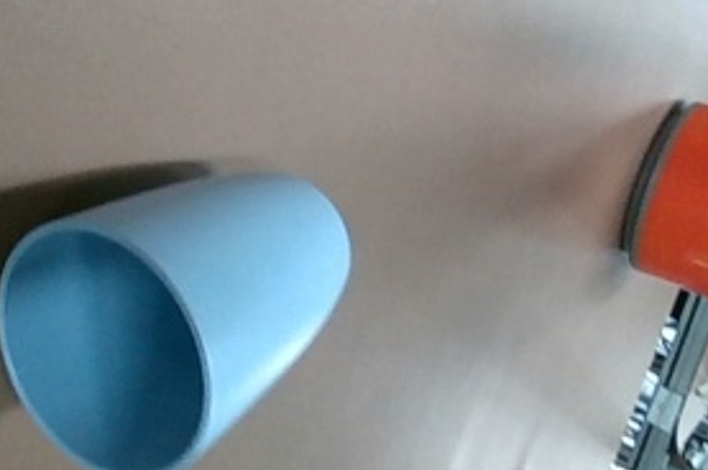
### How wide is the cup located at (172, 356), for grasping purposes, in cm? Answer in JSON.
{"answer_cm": 7.2}

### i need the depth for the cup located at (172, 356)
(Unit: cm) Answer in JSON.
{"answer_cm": 32.2}

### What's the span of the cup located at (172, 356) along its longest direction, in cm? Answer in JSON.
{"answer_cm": 11.0}

